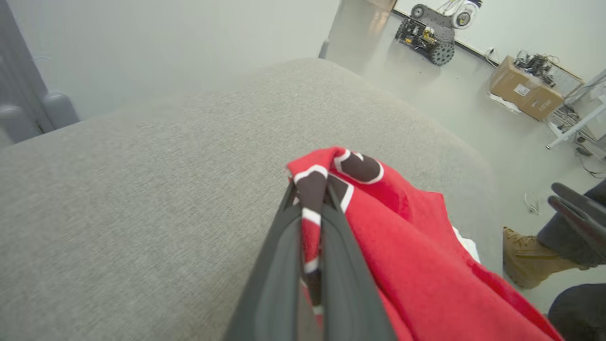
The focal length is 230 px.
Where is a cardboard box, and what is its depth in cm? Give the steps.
Position in the image: (516, 85)
Opposite edges: (515, 103), (536, 77)
Size in pixels = sqrt((536 - 515)**2 + (103 - 77)**2) = 33 px
Real size ~ 26.6 cm
Depth = focal length * real size / size in pixels = 230 * 26.6 / 33 = 185.4 cm
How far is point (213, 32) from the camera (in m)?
0.584
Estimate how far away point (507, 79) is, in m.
1.953
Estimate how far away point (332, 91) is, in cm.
42.5
